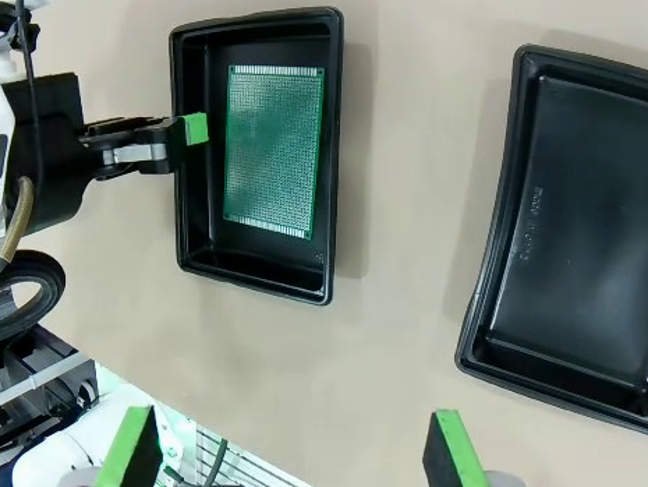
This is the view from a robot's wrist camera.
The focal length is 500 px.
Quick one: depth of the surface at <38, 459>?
0.564 m
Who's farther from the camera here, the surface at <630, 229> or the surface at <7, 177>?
the surface at <630, 229>
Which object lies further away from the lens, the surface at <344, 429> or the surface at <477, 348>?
the surface at <344, 429>
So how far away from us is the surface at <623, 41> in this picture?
0.226 m
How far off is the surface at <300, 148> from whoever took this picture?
0.342 m
